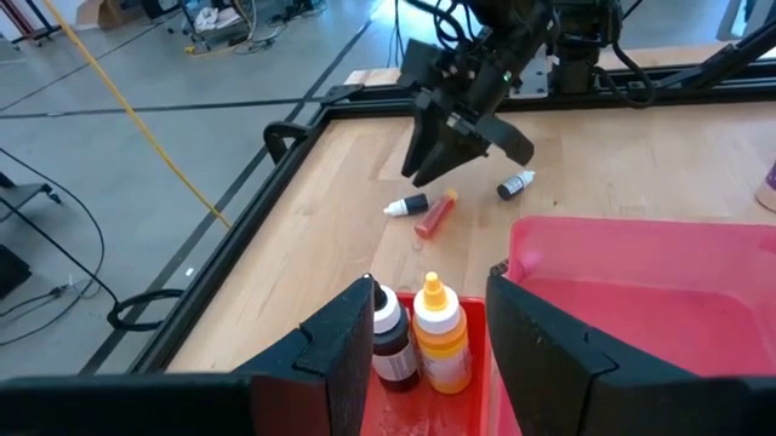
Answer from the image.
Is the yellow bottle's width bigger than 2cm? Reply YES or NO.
YES

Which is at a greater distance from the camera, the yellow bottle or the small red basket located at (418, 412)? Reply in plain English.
the small red basket

